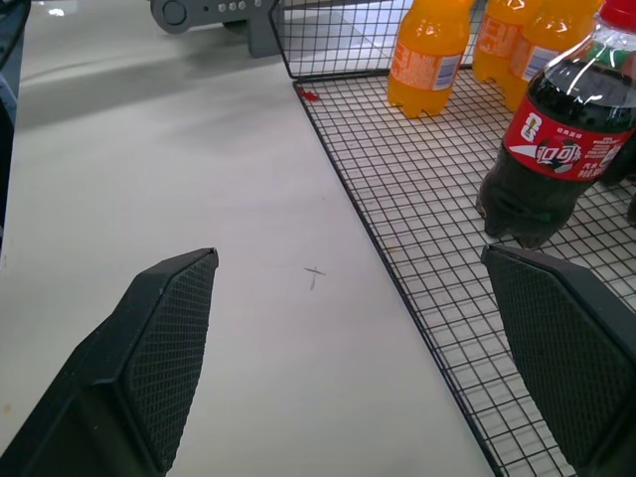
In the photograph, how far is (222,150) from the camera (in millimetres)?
337

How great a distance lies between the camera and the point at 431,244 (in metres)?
0.28

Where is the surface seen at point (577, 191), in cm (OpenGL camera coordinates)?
(16.9, 3.0, -24.7)

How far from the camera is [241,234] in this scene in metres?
0.28

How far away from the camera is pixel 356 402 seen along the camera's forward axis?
0.20 metres

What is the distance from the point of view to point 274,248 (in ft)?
0.88

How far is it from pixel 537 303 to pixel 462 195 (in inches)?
10.19

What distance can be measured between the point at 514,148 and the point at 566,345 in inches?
8.24

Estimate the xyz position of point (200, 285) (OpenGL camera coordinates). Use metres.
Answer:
(-0.025, -0.011, -0.089)

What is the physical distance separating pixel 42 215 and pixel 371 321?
239 mm

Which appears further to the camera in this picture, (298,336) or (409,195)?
(409,195)

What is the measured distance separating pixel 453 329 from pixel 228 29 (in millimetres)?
457

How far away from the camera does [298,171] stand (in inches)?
12.81

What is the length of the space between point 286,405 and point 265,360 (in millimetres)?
27

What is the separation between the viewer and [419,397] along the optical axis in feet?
0.69

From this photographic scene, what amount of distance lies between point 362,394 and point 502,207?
6.42 inches

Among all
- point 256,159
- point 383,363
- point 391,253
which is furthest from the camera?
point 256,159

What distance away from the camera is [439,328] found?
0.24m

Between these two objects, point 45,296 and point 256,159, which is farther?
point 256,159

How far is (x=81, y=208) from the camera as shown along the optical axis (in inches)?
11.10

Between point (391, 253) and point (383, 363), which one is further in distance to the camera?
point (391, 253)

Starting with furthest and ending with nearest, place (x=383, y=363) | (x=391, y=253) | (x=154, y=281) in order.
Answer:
(x=391, y=253)
(x=383, y=363)
(x=154, y=281)

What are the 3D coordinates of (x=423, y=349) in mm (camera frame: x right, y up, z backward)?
(65, -65, -228)
